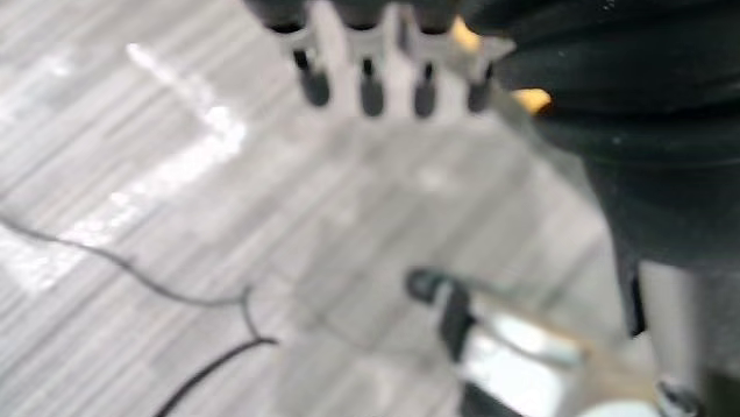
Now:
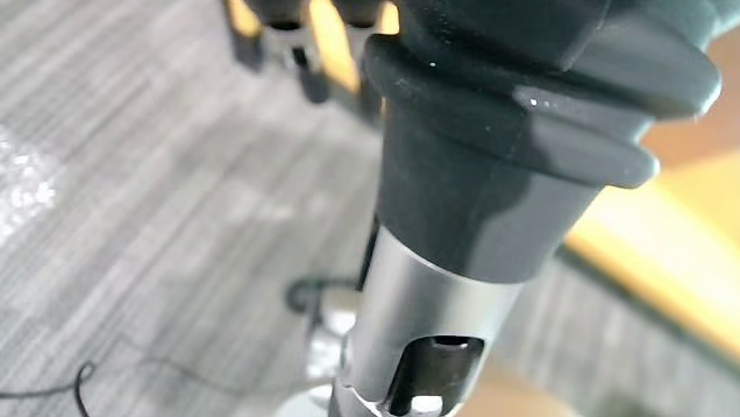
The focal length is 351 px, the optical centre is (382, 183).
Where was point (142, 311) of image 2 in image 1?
[288, 259]
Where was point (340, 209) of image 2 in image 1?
[475, 207]
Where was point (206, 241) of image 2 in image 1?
[347, 210]
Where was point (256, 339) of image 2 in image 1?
[374, 312]
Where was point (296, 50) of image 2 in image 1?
on the gripper
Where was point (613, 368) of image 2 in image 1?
out of view
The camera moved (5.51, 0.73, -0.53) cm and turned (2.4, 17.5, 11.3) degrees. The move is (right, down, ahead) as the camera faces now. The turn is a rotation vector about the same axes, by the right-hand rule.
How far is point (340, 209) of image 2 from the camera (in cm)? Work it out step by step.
Match in image 1: (475, 207)
Lens distortion: small
With the camera's turn undone = (475, 207) rotated by (-2.4, -17.5, -11.3) degrees = (371, 213)
Shift in x = 371 - 340 = 31 px
Pixels from centre = 371 - 382 = -11 px
Depth = (focal length * move right - pixels from centre * move ahead) / shift = (351 * 5.51 - (-11) * (-0.53)) / 31 = (1934.01 - 5.83) / 31 = 1928.18 / 31 = 62.2 cm
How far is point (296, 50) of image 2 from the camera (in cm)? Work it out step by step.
Match in image 1: it moves with the camera, so can't triangulate
Estimated depth ≈ 17.4 cm
